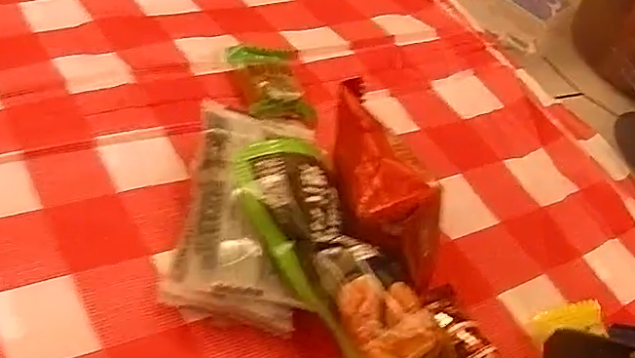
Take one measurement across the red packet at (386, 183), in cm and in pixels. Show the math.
True span ≈ 2.9 cm
Edge pixels: (348, 213), (417, 160)
Span in the image = sqrt((417 - 348)^2 + (213 - 160)^2) = 87 px
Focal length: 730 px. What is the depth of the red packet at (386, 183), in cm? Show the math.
Depth = focal length * true span / span in the image = 730 * 2.9 / 87 = 24.3 cm
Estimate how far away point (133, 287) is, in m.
0.23
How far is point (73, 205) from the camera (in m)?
0.24
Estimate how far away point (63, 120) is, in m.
0.27
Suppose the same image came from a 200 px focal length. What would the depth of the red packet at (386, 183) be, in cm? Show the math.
Depth = focal length * true span / span in the image = 200 * 2.9 / 87 = 6.7 cm
